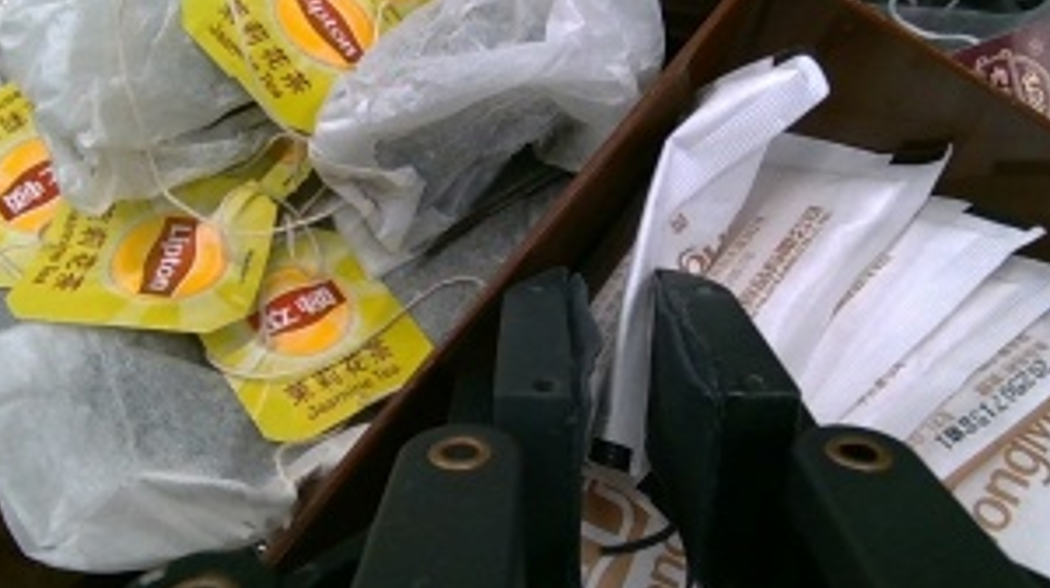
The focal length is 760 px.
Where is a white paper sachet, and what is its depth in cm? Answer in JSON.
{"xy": [950, 250], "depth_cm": 10.7}
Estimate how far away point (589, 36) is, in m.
0.099
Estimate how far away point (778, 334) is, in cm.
10.7
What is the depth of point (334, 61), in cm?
11.0
